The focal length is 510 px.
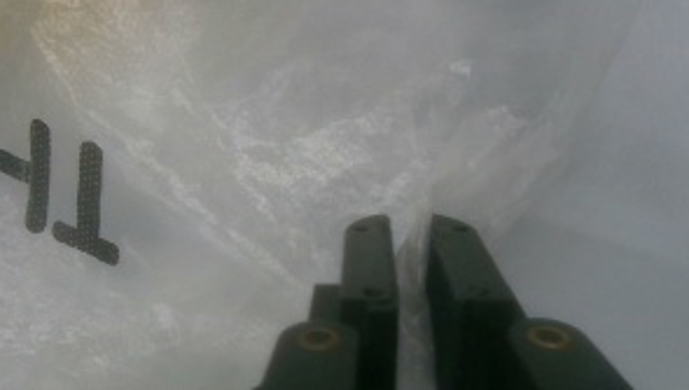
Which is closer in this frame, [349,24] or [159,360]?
[159,360]

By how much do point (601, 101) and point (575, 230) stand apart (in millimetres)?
33

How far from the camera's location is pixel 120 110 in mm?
155

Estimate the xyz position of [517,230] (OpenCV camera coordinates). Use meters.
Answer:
(0.038, 0.008, 0.111)

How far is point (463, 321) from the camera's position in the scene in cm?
7.2

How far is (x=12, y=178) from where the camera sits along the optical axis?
0.499 ft

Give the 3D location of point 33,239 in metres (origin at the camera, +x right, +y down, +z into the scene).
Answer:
(-0.087, 0.013, 0.143)

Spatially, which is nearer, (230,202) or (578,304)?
(578,304)

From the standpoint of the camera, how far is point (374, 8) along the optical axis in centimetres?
15.5

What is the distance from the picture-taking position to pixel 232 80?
155mm

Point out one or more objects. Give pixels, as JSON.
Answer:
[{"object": "film", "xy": [218, 117]}]

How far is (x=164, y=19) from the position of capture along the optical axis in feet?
0.549

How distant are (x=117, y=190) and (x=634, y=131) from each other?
0.455 ft

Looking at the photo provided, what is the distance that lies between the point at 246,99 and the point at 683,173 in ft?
0.386

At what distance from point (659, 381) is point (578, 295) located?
0.98 inches

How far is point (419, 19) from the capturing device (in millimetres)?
149

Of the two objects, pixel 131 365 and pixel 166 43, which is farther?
pixel 166 43

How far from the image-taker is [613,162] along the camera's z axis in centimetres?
12.5
